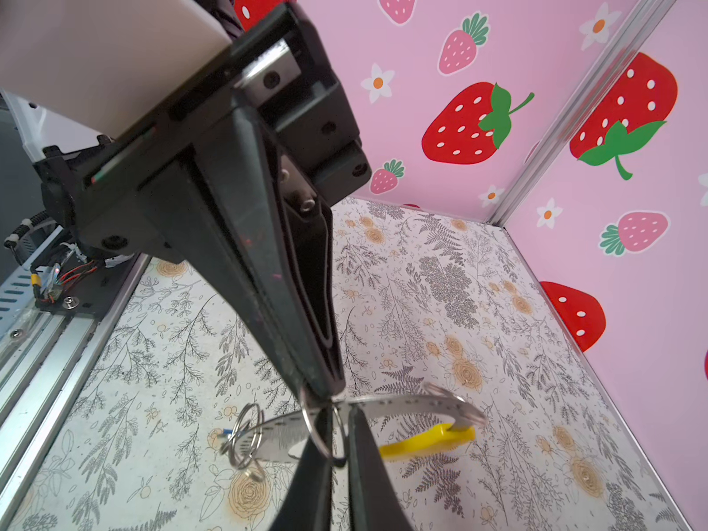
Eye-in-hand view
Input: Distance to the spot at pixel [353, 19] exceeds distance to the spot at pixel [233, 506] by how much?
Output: 22.7cm
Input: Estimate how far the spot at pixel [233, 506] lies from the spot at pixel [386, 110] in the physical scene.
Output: 63.3cm
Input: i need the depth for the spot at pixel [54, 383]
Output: 28.9cm
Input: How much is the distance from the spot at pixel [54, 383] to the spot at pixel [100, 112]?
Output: 34.3cm
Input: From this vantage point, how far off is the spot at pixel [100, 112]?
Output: 8.6cm
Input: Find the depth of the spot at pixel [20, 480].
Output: 24.1cm
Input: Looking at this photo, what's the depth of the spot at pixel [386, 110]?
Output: 60.9cm
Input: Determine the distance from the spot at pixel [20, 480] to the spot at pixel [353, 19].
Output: 68.3cm
